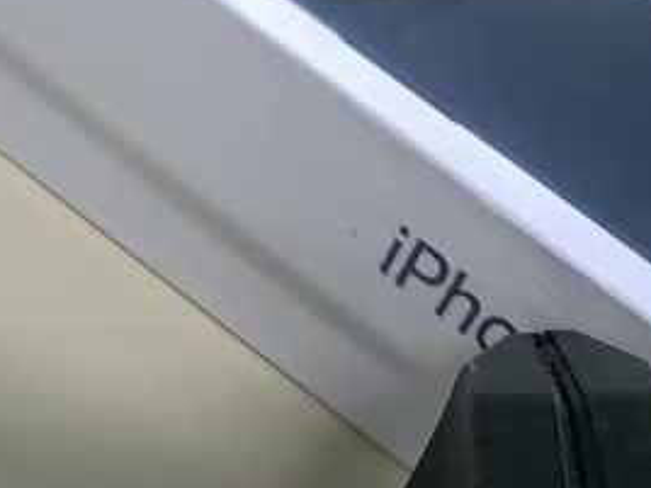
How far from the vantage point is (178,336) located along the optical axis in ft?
0.419

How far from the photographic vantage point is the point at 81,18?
0.123 metres

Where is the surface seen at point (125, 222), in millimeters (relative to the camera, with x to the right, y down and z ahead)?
(-27, -3, 133)

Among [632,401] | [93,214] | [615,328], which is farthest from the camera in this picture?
[93,214]

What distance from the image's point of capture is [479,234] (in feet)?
0.323

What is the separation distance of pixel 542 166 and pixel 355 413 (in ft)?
0.132

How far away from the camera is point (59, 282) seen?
12.8cm

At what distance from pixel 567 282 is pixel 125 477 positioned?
53mm

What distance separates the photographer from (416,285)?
4.12 inches

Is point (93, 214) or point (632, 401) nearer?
point (632, 401)

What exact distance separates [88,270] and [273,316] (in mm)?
26

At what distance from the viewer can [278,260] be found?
0.116 meters

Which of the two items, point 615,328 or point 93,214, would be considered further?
point 93,214

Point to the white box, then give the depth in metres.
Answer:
[69, 156], 0.135 metres

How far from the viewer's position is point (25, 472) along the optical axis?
106mm

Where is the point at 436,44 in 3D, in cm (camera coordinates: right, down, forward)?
(1.4, -2.5, 11.9)

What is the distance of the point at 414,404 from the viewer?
11.5cm

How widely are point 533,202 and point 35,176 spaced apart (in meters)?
0.075
